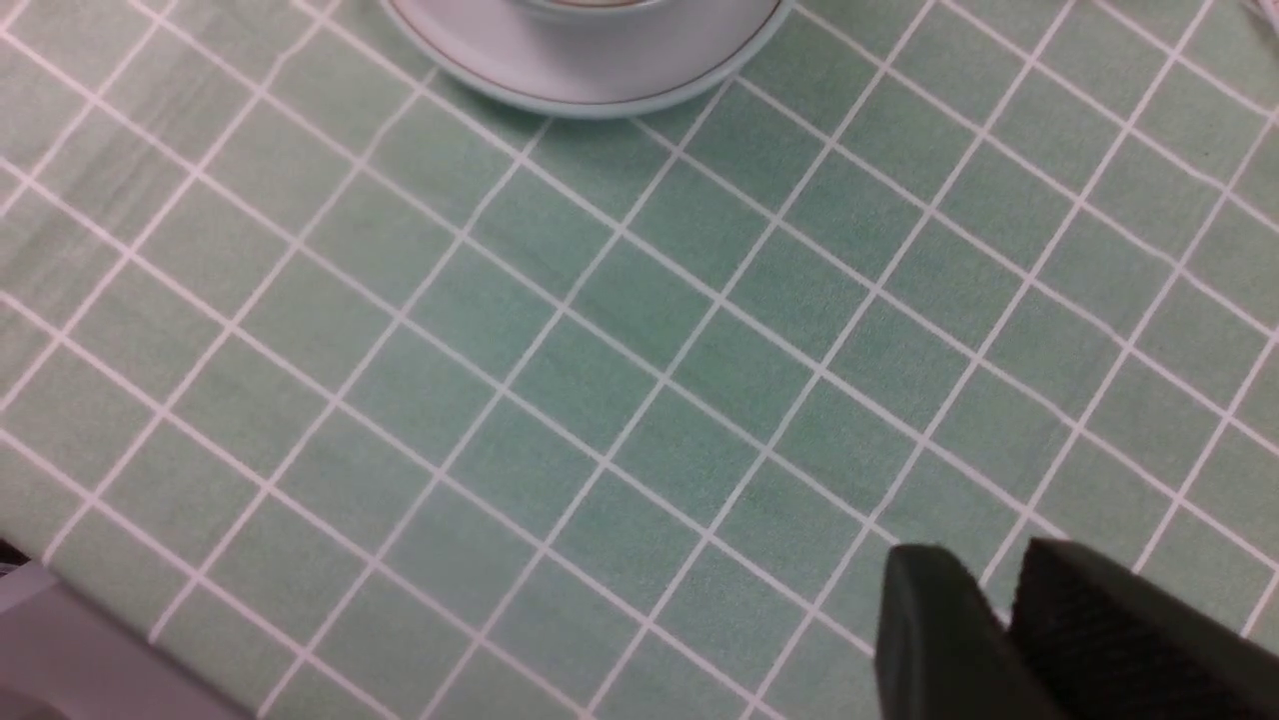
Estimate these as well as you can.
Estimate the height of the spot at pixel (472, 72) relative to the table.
It's 1.7 centimetres up.
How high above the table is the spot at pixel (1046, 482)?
Its height is 0.0 centimetres.
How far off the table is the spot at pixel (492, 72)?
Its height is 1.6 centimetres.
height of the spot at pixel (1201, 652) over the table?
Its height is 26.2 centimetres.
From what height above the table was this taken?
The camera is at 34.9 centimetres.
